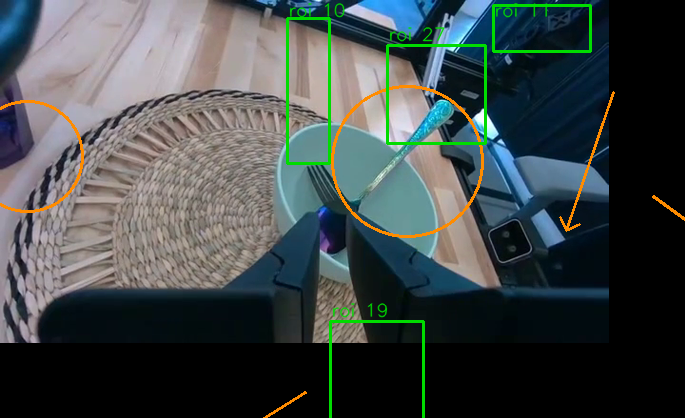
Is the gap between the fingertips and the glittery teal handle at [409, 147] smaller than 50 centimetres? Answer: yes
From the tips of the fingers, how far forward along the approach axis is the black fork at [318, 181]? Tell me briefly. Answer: Looks like 19.3 centimetres.
